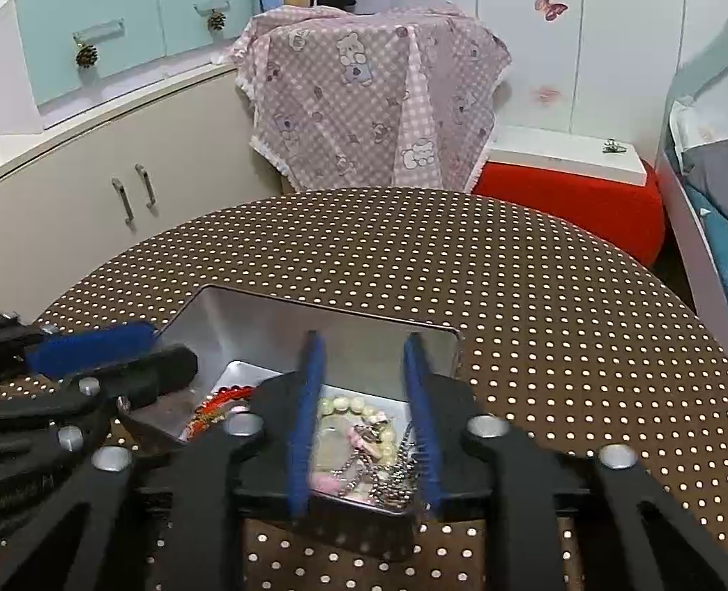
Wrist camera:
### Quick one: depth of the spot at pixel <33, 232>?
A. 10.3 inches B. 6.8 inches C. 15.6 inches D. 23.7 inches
D.

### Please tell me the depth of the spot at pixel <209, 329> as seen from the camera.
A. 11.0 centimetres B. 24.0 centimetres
B.

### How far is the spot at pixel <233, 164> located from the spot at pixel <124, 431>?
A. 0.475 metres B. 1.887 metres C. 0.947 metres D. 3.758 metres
C.

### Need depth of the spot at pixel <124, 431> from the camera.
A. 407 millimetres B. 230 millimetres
B.

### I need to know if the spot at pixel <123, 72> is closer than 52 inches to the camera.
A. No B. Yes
B.

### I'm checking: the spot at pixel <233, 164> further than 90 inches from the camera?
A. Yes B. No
B.

